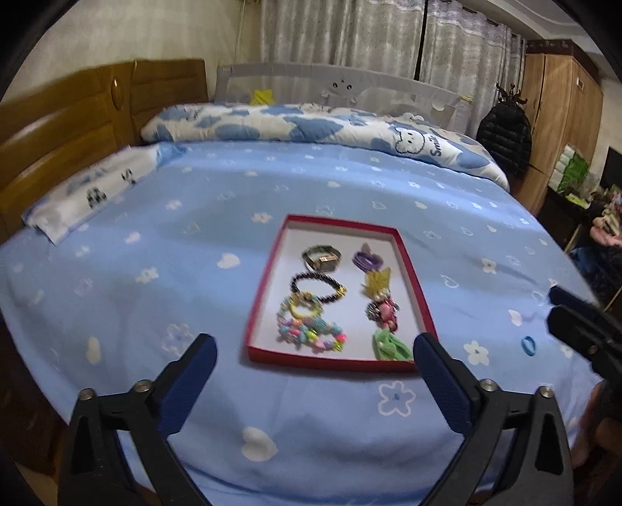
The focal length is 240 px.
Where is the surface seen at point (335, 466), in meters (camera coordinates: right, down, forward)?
(0.023, 0.208, 0.187)

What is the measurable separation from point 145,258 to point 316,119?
1.007 meters

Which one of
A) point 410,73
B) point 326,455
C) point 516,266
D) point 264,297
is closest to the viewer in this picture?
point 326,455

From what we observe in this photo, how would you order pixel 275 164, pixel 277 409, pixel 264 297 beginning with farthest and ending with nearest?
pixel 275 164, pixel 264 297, pixel 277 409

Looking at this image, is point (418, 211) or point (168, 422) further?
point (418, 211)

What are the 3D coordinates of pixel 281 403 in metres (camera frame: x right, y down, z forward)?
(-0.035, 0.150, 0.233)

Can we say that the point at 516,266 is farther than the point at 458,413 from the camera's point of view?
Yes

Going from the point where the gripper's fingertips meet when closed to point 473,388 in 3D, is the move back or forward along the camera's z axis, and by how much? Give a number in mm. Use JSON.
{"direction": "back", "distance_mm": 67}

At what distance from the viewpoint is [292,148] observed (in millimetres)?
933

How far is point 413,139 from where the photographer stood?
102.1 cm

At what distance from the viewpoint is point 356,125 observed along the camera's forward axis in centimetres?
101.7

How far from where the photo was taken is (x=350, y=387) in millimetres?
250

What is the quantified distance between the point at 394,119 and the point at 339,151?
633 mm

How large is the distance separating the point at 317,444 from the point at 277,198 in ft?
1.765

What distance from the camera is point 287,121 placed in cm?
99.3

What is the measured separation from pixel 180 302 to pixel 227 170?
1.789 ft

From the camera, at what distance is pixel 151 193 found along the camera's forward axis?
1.906 feet

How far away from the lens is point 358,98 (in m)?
1.376

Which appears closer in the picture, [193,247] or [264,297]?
[264,297]

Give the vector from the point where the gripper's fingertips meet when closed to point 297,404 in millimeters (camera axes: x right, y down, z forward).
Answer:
(-18, 116, 103)

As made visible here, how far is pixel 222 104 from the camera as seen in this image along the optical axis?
115.5 centimetres

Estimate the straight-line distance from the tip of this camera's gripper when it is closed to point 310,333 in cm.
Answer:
17.9

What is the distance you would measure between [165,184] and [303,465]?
0.791 meters

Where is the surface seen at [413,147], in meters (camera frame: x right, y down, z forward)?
(0.497, -0.600, 1.028)

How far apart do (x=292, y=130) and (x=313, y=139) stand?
4.36 inches

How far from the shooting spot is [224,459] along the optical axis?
18.0cm

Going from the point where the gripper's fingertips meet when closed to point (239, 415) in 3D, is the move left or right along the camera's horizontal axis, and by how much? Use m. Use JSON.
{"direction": "left", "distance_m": 0.081}
